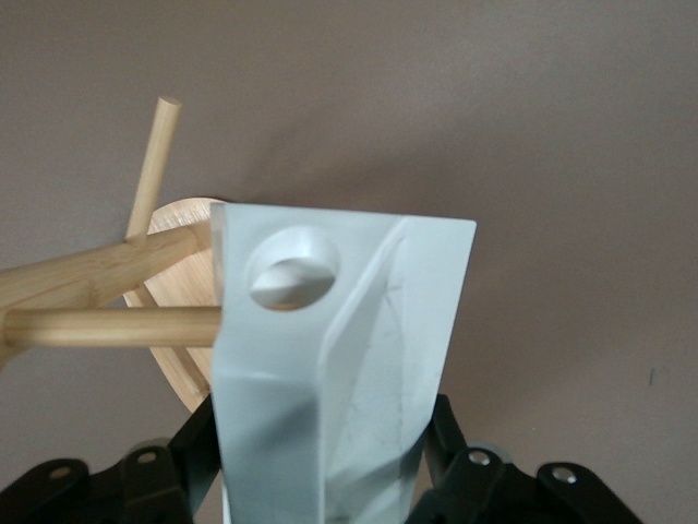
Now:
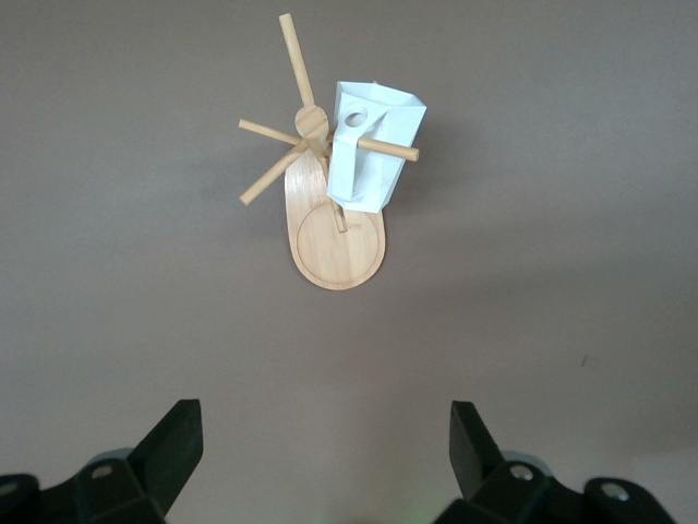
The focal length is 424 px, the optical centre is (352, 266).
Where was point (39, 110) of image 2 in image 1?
out of view
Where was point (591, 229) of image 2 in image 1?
[609, 200]
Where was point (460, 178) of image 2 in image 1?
[403, 194]
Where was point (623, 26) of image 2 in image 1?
out of view
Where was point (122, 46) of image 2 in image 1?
out of view
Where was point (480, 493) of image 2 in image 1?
on the gripper
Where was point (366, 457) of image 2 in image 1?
out of view
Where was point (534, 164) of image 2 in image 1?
[503, 134]
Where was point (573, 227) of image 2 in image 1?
[584, 206]
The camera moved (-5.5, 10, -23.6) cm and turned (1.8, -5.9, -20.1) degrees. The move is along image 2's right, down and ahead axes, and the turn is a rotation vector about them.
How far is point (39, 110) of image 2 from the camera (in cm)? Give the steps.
Match in image 1: out of view, so can't triangulate
Depth: about 58.8 cm
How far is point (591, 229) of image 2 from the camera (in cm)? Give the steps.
Match in image 1: (609, 200)
Lens distortion: small
Without the rotation = (609, 200) rotated by (-1.8, 5.9, 20.1) degrees = (677, 316)
Parallax in y = 316 - 229 = 87 px
Pixels from centre = 316 - 266 = 50 px
Depth = (focal length * move down - pixels from centre * move ahead) / parallax = (424 * 10 - 50 * (-23.6)) / 87 = (4240 - (-1180)) / 87 = 5420 / 87 = 62.3 cm
